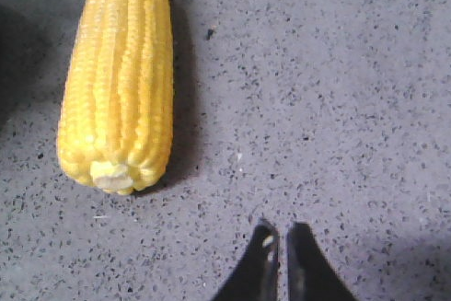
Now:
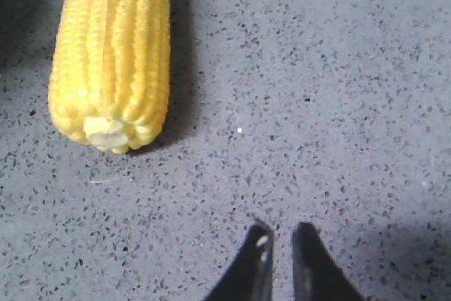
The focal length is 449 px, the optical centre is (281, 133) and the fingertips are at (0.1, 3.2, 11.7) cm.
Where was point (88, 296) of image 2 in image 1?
out of view
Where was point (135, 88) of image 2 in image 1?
[140, 133]
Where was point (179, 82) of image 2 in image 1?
[181, 123]
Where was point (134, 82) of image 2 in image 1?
[139, 127]
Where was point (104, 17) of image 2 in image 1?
[110, 66]
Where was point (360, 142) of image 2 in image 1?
[358, 179]
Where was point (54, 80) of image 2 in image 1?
[62, 127]
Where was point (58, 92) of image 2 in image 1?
[66, 138]
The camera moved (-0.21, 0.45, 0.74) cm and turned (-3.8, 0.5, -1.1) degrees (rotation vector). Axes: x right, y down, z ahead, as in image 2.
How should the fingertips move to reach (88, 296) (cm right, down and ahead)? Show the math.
Same point in image 1: out of view, so can't triangulate
Depth by eye: about 19.8 cm
Right of the camera = (x - centre x) * depth / focal length = (88 - 281) * 19.8 / 449 = -8.5 cm
Down from the camera = (y - centre y) * depth / focal length = (296 - 133) * 19.8 / 449 = 7.2 cm
Offset = (right, down, depth) - fingertips = (-8.5, 7.2, 19.8) - (0.1, 3.2, 11.7) = (-8.6, 4.0, 8.1) cm
Between the fingers? no
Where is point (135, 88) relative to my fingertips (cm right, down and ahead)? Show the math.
Same point in image 1: (140, 133)
Lens distortion: small
Without the rotation = (140, 133) rotated by (3.8, -0.5, 1.1) degrees = (136, 100)
Parallax in y = 100 - 88 = 12 px
Pixels from centre = 100 - 133 = -33 px
Depth = (focal length * move down - pixels from centre * move ahead) / parallax = (449 * 0.45 - (-33) * 0.74) / 12 = (202.05 - (-24.42)) / 12 = 226.47 / 12 = 18.9 cm
Right of the camera = (x - centre x) * depth / focal length = (135 - 281) * 18.9 / 449 = -6.1 cm
Down from the camera = (y - centre y) * depth / focal length = (88 - 133) * 18.9 / 449 = -1.9 cm
Offset = (right, down, depth) - fingertips = (-6.1, -1.9, 18.9) - (0.1, 3.2, 11.7) = (-6.2, -5.1, 7.2) cm
Between the fingers? no
